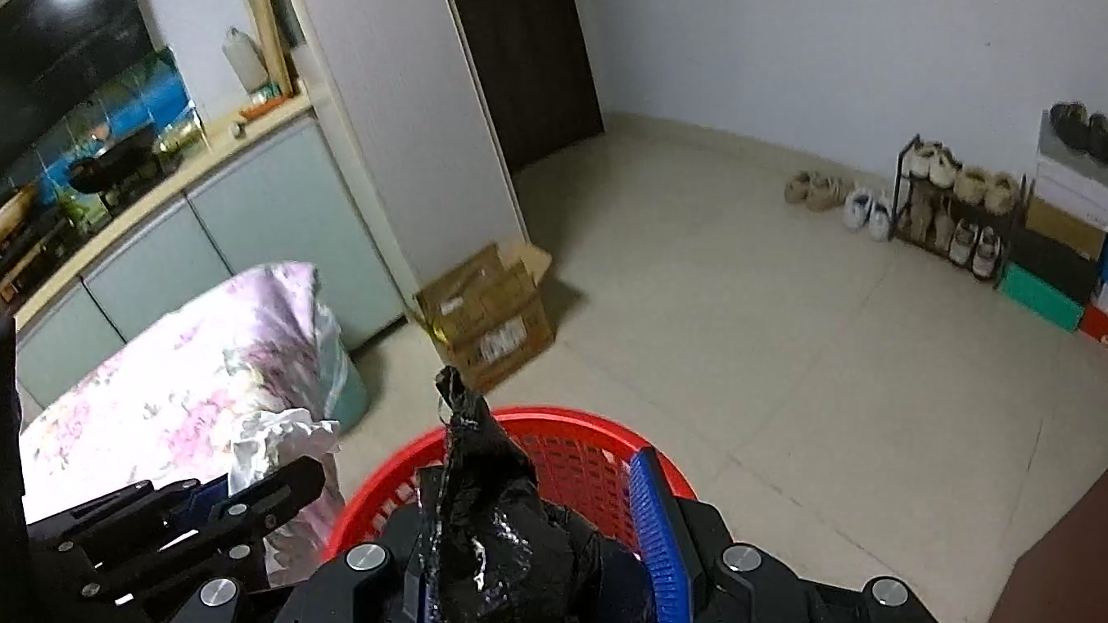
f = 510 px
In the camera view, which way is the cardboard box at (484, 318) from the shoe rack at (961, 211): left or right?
left

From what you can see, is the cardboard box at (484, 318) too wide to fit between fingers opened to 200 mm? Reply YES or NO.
YES

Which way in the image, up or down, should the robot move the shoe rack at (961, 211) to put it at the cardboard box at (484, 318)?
down

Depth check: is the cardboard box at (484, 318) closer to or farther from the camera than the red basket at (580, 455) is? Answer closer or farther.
farther

